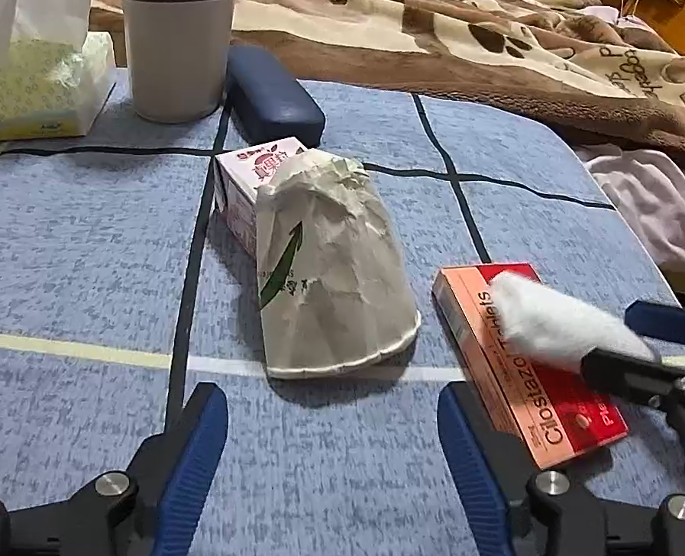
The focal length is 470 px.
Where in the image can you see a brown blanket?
[494,40]

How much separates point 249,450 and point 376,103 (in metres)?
0.313

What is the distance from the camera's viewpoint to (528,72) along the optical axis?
72.7cm

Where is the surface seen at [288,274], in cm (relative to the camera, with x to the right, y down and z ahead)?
(-2.2, -0.1, 18.7)

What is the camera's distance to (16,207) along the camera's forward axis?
0.227m

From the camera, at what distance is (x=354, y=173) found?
7.29 inches

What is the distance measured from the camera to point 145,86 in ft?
0.970

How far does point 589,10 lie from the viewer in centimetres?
138.7

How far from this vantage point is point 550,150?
1.293ft

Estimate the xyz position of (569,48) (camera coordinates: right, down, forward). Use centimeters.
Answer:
(52.3, -52.4, 89.5)

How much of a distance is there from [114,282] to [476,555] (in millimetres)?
198

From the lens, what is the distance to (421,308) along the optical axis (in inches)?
9.16

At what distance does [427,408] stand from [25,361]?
0.175 m

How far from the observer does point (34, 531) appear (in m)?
0.063

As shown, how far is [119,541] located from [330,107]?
35.1 cm

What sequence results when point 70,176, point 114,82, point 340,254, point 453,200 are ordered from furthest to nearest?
point 114,82 → point 453,200 → point 70,176 → point 340,254

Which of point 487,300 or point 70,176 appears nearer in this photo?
point 487,300

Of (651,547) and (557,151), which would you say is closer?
(651,547)
